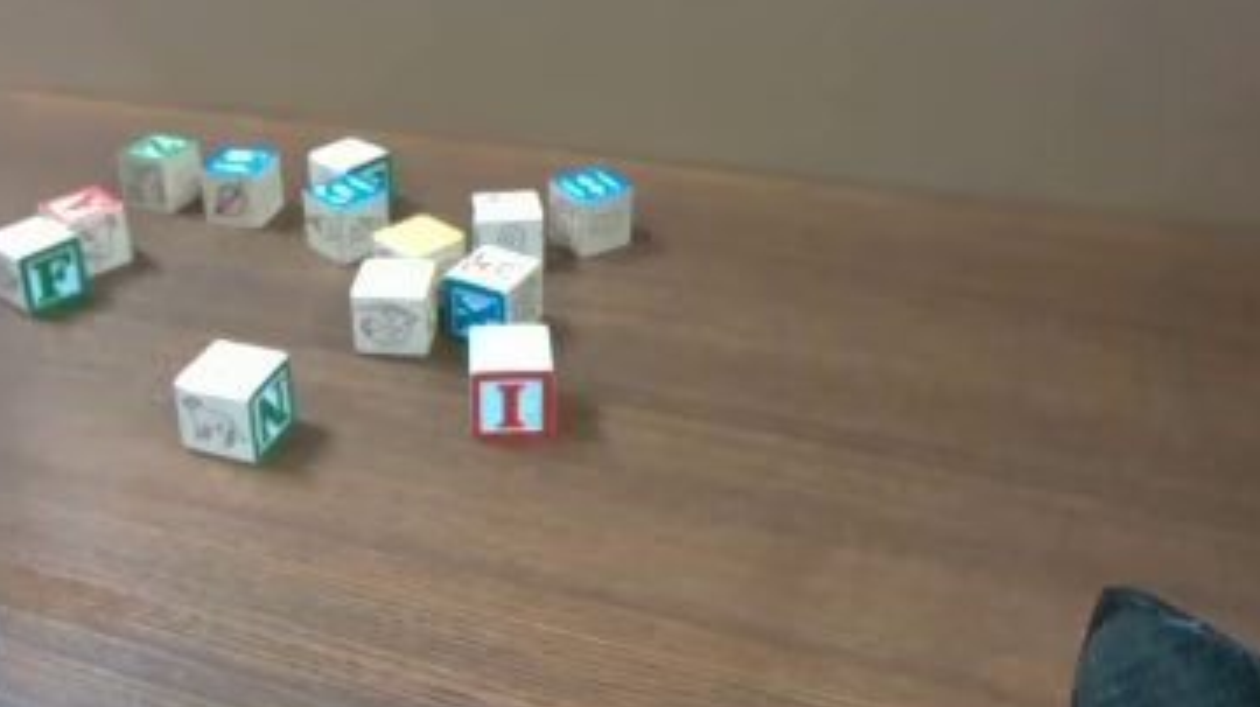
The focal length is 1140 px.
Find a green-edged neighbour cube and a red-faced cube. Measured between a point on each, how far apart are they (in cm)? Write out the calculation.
Green-edged neighbour cube: pixel (33, 250), depth ≈ 48.8 cm
Red-faced cube: pixel (509, 369), depth ≈ 40.2 cm
Gap across the image ≈ 21.1 cm
Depth gap = 48.8 − 40.2 = 8.6 cm
Straight-line distance = √(gap across the image² + depth gap²) = √(21.1² + 8.6²) = 22.8 cm
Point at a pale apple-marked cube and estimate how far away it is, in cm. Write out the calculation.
Location: (593, 194)
Opposite edges: (591, 166), (591, 253)
Size in the image = 253 − 166 = 87 px
Actual size ≈ 4.2 cm
Depth = focal length × actual size / size in the image = 1140 × 4.2 / 87 = 55.0 cm
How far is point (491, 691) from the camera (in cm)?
31.1
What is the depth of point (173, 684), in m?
0.31
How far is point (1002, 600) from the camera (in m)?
0.34
